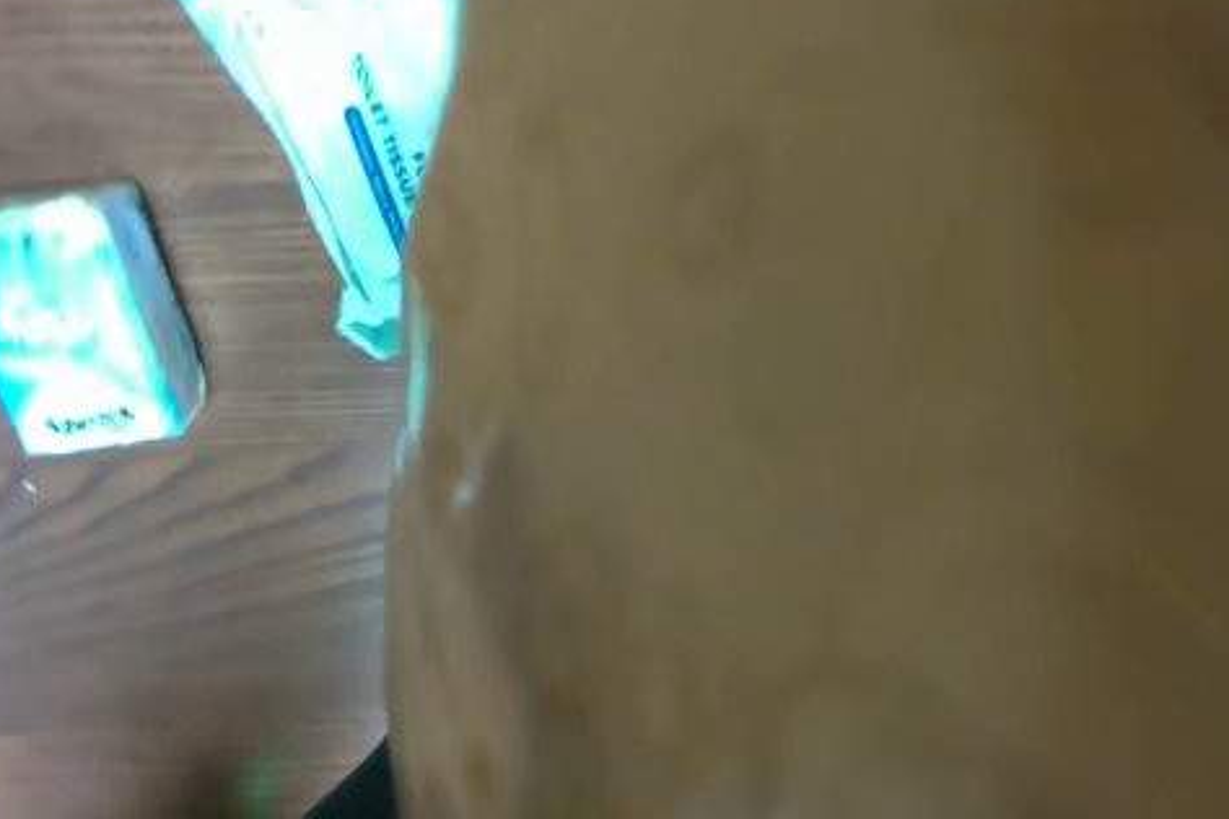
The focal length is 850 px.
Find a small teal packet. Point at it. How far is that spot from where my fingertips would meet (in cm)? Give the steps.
Where the fingertips would meet: pixel (628, 652), depth ≈ 9.5 cm
Small teal packet: pixel (47, 260), depth ≈ 22.7 cm
Forward = object depth − fingertip depth = 22.7 − 9.5 = 13.2 cm
Right of the fingertips ≈ -15.9 cm
Down from the fingertips ≈ -5.9 cm
Total distance = √(forward² + right² + down²) = √(13.2² + (-15.9)² + (-5.9)²) = 21.5 cm
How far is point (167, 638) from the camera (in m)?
0.32
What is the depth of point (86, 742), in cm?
33.6
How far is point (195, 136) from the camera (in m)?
0.24
